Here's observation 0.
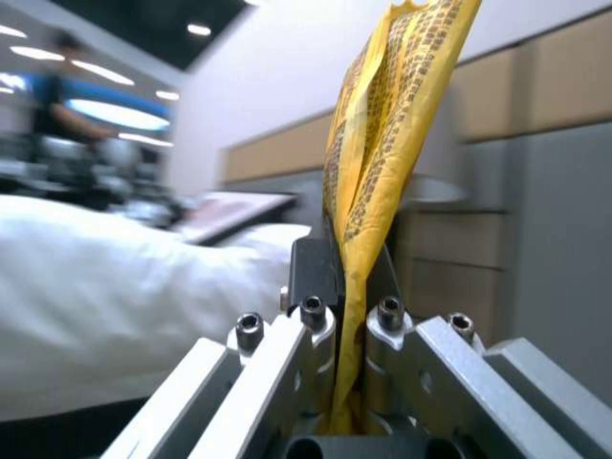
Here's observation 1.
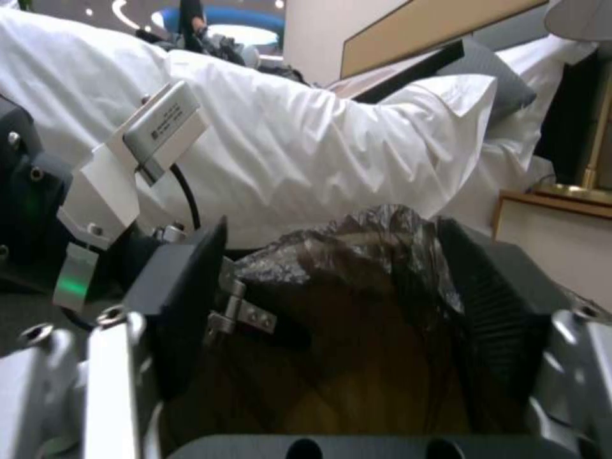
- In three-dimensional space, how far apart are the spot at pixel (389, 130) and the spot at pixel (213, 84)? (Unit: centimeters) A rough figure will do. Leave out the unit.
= 35
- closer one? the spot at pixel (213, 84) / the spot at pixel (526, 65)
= spot at pixel (213, 84)
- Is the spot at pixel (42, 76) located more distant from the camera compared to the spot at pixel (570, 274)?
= no
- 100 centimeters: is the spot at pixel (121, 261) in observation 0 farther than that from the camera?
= no
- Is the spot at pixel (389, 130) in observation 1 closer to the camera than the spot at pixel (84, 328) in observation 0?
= no
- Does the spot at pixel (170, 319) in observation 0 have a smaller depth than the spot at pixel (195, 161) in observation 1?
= no
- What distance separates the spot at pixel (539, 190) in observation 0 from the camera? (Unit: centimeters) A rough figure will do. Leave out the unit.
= 84
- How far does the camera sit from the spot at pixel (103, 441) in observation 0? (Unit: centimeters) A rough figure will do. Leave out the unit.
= 57
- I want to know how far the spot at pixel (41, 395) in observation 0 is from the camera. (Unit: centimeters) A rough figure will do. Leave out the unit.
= 49
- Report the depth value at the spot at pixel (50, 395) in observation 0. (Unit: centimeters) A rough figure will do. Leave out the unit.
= 50
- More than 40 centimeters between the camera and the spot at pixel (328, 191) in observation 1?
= yes
